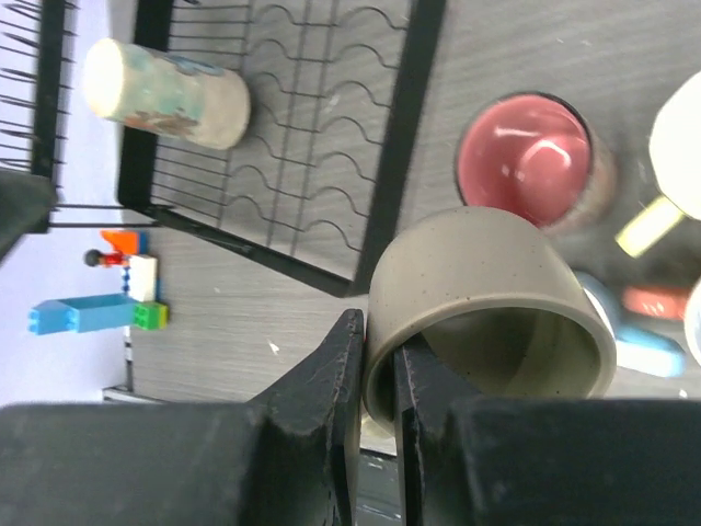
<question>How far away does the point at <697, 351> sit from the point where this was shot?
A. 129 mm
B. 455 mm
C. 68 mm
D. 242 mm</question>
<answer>D</answer>
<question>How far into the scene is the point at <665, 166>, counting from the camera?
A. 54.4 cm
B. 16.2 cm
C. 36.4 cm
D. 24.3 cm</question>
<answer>D</answer>
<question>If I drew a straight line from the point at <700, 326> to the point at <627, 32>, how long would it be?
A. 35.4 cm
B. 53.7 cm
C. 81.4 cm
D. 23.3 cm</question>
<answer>D</answer>
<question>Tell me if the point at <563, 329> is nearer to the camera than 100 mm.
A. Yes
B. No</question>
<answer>B</answer>
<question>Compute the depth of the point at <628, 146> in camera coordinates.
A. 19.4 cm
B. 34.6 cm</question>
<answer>B</answer>
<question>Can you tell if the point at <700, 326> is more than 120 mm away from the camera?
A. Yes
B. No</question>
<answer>A</answer>
